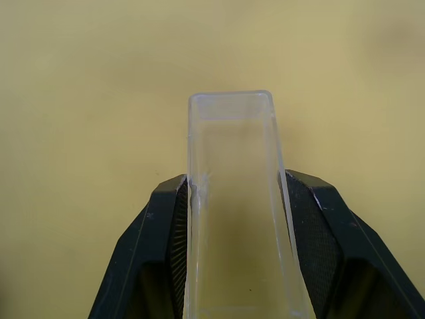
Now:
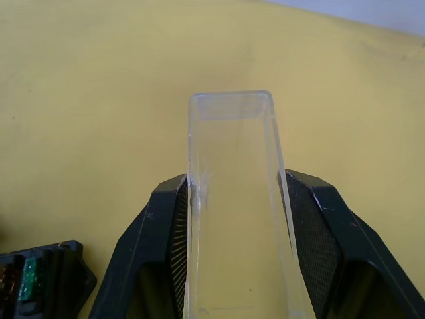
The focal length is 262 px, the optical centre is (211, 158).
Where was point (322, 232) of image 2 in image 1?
on the gripper
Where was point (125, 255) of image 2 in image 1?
on the gripper
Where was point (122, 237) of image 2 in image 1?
on the gripper
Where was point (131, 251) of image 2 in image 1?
on the gripper
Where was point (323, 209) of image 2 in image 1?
on the gripper
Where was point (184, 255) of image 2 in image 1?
on the gripper
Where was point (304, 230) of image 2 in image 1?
on the gripper
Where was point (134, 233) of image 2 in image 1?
on the gripper
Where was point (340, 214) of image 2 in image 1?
on the gripper
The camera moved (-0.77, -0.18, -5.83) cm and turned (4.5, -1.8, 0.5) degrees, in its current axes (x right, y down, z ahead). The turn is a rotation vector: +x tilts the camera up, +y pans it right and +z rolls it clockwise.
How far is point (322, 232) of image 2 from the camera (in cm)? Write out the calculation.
Same point in image 1: it moves with the camera, so can't triangulate
Estimated depth ≈ 6.5 cm
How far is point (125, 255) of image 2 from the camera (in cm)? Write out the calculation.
Same point in image 1: it moves with the camera, so can't triangulate
Estimated depth ≈ 5.9 cm
